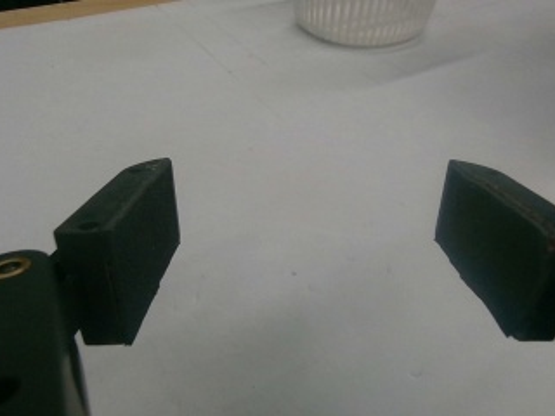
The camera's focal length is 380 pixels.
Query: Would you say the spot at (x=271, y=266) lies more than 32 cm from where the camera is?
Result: no
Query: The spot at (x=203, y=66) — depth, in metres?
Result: 0.289 m
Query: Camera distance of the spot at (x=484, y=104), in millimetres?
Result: 270 mm
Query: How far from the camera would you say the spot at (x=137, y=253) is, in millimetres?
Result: 84 mm
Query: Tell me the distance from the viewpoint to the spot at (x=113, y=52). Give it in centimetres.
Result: 29.8 cm
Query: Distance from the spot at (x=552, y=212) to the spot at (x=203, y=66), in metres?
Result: 0.264 m
